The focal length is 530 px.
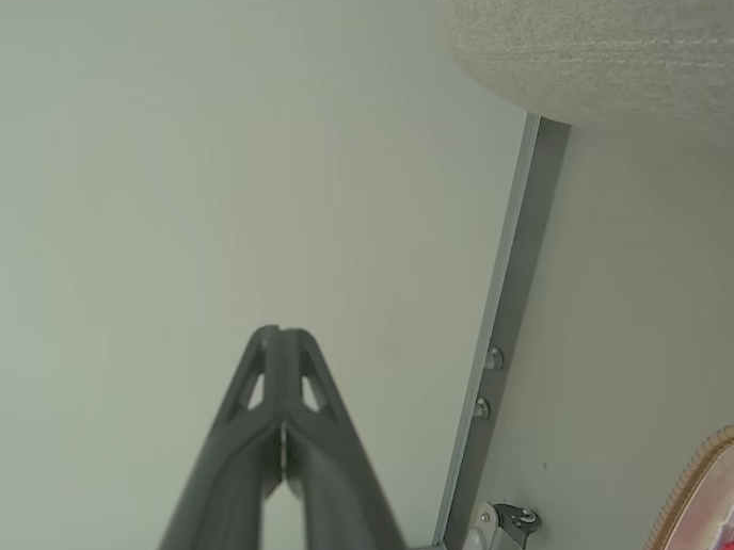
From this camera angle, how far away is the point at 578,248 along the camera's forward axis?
81.6cm

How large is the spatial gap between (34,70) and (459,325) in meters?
0.69

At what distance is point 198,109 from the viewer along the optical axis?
647 millimetres

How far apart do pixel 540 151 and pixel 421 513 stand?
69.7 cm

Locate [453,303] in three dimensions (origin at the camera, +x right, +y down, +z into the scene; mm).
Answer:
(132, 46, 859)

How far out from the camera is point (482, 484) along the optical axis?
41.59 inches

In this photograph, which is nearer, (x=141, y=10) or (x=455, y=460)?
(x=141, y=10)

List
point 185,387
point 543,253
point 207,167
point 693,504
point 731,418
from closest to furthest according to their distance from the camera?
point 693,504 → point 731,418 → point 207,167 → point 185,387 → point 543,253

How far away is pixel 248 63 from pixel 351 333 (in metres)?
0.41

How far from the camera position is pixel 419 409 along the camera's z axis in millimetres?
929

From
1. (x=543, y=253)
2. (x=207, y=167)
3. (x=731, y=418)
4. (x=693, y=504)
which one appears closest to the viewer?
(x=693, y=504)

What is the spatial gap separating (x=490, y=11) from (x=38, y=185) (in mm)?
563

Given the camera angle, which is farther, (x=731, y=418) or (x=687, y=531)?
(x=731, y=418)

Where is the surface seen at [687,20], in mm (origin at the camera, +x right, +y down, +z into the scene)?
(107, -85, 206)

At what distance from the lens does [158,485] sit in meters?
0.84

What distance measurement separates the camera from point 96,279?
0.68 m

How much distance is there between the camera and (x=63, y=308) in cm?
68.0

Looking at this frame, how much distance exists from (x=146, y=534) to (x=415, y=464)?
0.53 m

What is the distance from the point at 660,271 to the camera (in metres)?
0.68

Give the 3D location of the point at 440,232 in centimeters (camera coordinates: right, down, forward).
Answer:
(10.1, -5.9, 80.3)

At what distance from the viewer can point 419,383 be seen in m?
0.91

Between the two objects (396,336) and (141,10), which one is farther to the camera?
(396,336)

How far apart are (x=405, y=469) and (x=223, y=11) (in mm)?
799
